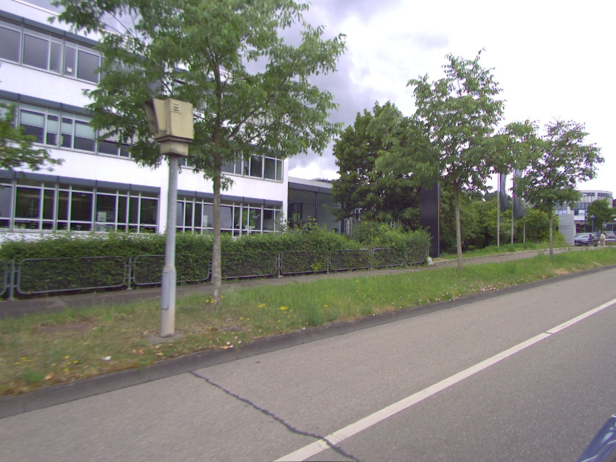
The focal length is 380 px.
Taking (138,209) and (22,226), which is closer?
(22,226)

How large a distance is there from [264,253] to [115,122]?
7.49 m

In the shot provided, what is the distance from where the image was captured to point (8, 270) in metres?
8.90

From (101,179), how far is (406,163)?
17.0m

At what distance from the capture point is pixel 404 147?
40.2ft

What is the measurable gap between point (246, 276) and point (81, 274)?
4790 mm

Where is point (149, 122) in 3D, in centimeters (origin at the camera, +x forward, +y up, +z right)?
(477, 130, -196)

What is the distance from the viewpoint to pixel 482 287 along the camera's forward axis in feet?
29.2

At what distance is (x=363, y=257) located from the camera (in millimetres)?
16575

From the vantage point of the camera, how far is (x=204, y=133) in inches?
263

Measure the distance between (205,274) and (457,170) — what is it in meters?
8.47

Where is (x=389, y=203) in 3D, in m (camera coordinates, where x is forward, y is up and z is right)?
(26.07, 1.86, 5.57)

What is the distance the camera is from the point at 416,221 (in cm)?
2312

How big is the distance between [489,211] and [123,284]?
33.1 meters

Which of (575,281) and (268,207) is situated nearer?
(575,281)

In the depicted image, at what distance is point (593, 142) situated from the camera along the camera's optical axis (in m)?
15.5

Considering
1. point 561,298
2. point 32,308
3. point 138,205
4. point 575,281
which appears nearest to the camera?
point 32,308

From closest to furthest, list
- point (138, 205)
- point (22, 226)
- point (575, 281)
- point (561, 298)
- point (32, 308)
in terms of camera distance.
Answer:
point (32, 308), point (561, 298), point (575, 281), point (22, 226), point (138, 205)

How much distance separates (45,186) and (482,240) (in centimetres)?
3853

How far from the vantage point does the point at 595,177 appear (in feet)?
54.5

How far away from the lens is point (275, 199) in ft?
93.2

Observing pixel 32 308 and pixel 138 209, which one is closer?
pixel 32 308

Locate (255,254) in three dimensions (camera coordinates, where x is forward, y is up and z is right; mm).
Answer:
(13145, -780, -1779)
